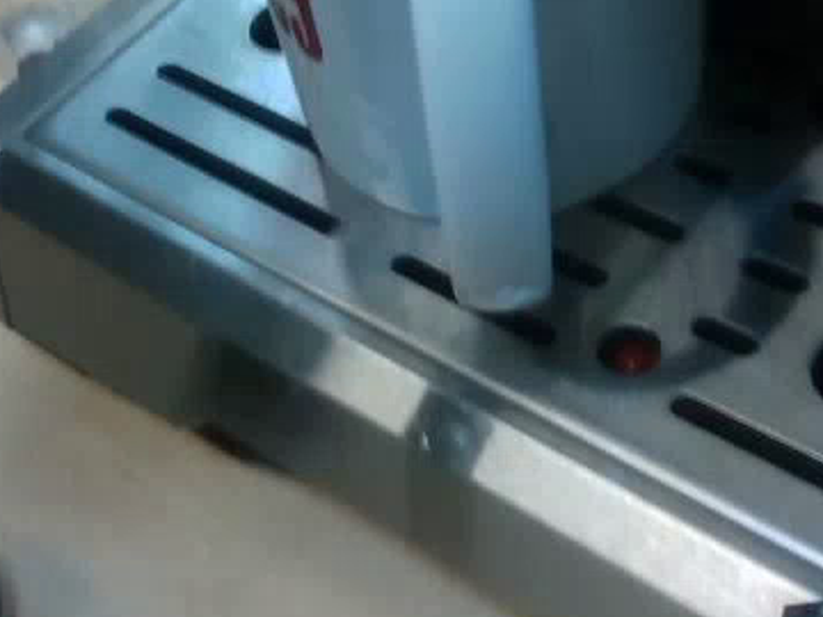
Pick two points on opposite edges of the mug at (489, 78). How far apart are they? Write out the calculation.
Physical size ≈ 7.4 cm
Endpoints: (293, 78), (698, 78)
Apparent size = 698 - 293 = 405 px
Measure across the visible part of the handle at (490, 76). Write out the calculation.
Physical size ≈ 1.6 cm
Endpoints: (422, 82), (538, 72)
Apparent size = sqrt((538 - 422)^2 + (82 - 72)^2) = 116 px
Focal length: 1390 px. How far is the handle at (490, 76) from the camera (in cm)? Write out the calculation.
Distance = focal length * physical size / apparent size = 1390 * 1.6 / 116 = 19.2 cm
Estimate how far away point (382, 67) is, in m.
0.230
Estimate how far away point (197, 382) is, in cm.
28.3
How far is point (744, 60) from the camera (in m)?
0.272
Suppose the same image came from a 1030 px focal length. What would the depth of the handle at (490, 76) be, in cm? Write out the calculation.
Distance = focal length * physical size / apparent size = 1030 * 1.6 / 116 = 14.2 cm
